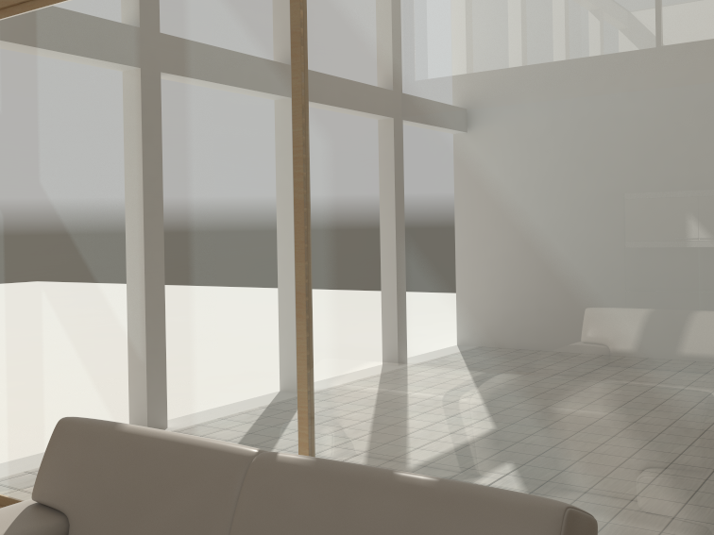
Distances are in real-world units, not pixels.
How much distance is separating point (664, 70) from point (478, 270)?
84 cm

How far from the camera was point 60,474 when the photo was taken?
105 inches

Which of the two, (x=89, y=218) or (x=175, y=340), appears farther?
(x=89, y=218)

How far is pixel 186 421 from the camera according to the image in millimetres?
3619

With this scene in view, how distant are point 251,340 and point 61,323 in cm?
122

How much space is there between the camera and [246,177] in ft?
11.1

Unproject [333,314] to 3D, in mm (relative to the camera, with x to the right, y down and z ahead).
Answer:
(-87, 175, 3131)

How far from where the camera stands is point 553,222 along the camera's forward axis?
265 centimetres

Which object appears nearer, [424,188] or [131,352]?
[424,188]

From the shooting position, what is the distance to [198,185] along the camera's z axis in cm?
352

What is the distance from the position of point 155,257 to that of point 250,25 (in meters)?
1.10

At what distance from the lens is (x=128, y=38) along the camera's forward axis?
12.2 feet

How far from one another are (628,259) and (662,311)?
0.59 feet

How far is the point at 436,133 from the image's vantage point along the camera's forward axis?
9.38ft

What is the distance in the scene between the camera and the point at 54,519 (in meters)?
2.62

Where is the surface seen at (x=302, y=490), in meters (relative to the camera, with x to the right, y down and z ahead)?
(-0.14, 0.58, 2.19)

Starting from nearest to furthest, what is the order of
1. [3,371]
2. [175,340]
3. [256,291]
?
1. [256,291]
2. [175,340]
3. [3,371]

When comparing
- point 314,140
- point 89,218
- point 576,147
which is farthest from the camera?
point 89,218

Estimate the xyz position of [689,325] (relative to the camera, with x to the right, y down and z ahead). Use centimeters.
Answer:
(95, 16, 244)

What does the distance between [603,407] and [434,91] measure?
116 centimetres

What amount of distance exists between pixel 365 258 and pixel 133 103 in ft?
4.69

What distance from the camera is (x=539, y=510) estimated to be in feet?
6.15

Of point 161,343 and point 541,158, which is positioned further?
point 161,343
